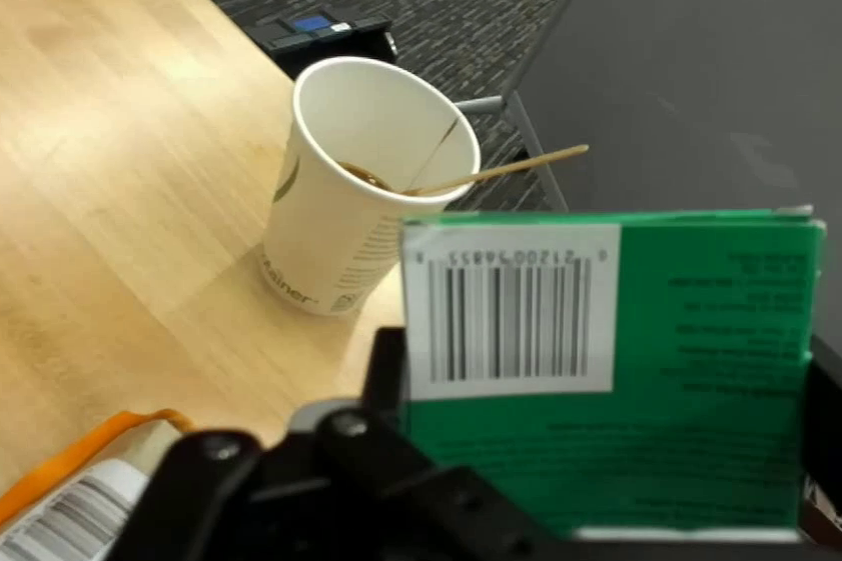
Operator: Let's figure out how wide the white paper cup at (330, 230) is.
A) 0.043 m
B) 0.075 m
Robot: B
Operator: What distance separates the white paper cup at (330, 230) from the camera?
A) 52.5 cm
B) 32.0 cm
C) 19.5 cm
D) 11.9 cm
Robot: B
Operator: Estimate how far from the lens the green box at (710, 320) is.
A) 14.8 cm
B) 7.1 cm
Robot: A
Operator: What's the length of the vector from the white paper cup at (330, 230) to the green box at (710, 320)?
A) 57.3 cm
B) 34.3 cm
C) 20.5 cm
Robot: C
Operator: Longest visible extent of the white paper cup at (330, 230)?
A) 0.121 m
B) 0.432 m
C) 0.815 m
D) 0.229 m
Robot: A
